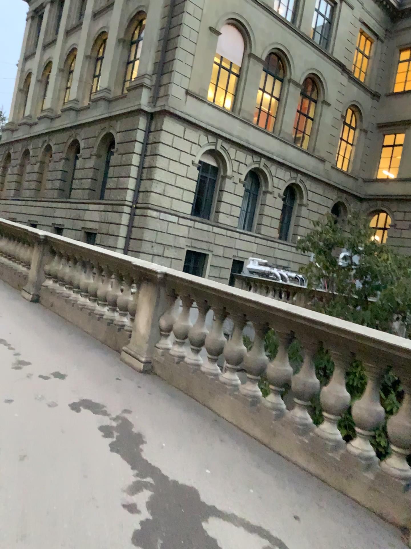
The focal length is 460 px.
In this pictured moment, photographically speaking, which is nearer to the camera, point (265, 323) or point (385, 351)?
point (385, 351)

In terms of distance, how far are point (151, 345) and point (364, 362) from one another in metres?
2.31

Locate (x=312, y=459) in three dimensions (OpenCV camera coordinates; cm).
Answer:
(73, 128, 311)

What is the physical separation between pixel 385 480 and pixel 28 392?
8.70 feet

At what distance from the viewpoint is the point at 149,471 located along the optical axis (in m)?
2.80

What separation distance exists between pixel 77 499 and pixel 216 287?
203 centimetres

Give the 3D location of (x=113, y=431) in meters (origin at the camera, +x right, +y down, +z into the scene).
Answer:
(-0.64, 1.14, 3.24)

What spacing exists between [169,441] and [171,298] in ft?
5.35

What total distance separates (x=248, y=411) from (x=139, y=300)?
69.8 inches

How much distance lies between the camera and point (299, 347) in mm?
3445

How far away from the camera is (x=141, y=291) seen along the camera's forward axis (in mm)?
4797

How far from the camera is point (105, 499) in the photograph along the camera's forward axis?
7.98 ft

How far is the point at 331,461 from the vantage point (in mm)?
3018

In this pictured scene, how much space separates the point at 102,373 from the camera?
4.41 metres

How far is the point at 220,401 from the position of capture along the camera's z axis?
12.5 feet

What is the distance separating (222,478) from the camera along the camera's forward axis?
2867 millimetres

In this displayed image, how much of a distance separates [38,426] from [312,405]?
194 cm

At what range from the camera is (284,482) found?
294cm

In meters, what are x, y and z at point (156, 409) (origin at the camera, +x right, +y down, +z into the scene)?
(-0.40, 1.15, 3.77)
